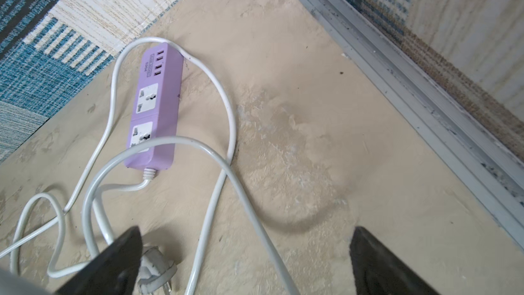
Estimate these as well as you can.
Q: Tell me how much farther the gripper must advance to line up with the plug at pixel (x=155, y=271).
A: 5.4 cm in the pointing direction.
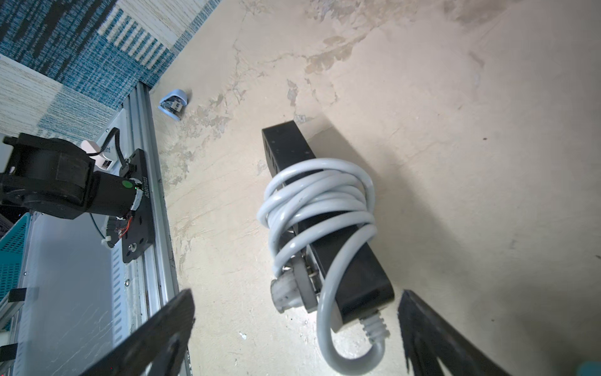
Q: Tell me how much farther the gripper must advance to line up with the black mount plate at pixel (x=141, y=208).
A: 23.6 cm in the pointing direction.
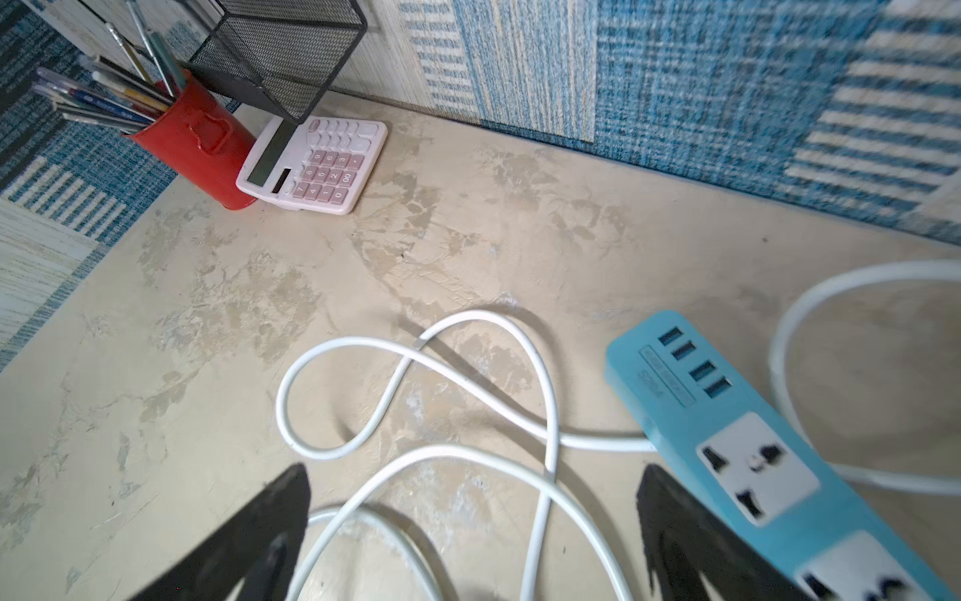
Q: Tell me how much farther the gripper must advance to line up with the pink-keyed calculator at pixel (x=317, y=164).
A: 34.3 cm in the pointing direction.
